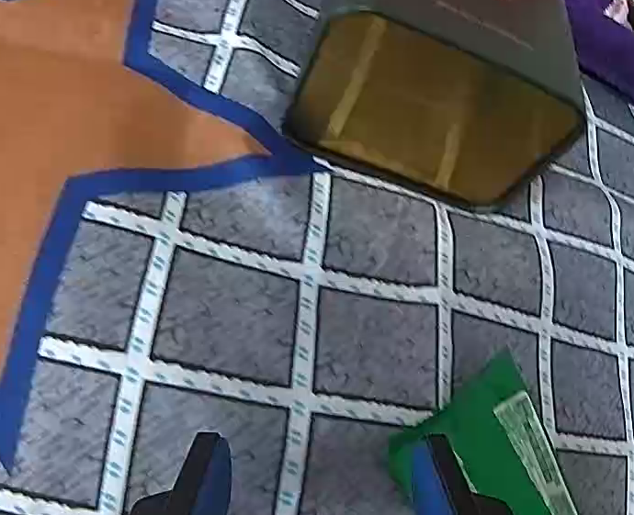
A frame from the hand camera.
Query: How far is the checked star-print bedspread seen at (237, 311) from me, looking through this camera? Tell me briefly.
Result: 15.0 cm, roughly.
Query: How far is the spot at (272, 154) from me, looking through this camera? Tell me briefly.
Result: 17.6 cm, roughly.
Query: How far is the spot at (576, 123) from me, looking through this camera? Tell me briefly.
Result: 14.8 cm, roughly.
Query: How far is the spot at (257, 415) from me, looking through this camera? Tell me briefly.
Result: 13.8 cm, roughly.
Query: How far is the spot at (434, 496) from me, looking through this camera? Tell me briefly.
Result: 9.6 cm, roughly.
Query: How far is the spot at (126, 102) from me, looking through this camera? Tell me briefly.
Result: 16.6 cm, roughly.
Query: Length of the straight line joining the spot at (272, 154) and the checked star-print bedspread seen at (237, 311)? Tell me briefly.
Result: roughly 5.4 cm
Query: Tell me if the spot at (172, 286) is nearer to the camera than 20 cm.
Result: Yes.
